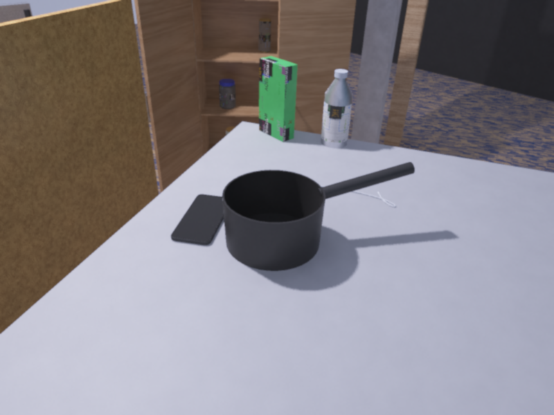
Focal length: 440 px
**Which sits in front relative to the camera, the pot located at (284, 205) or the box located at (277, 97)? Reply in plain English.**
The pot.

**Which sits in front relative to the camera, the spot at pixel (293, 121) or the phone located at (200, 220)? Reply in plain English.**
The phone located at (200, 220).

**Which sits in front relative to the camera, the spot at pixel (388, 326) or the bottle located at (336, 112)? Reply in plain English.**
The spot at pixel (388, 326).

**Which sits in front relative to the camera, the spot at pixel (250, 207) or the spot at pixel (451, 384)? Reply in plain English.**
The spot at pixel (451, 384).

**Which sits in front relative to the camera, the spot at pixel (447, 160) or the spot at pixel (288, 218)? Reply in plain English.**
The spot at pixel (288, 218).

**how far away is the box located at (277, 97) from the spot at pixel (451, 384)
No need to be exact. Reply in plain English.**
Close to 76 centimeters.

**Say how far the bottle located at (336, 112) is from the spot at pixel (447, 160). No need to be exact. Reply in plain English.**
Roughly 29 centimeters in a straight line.

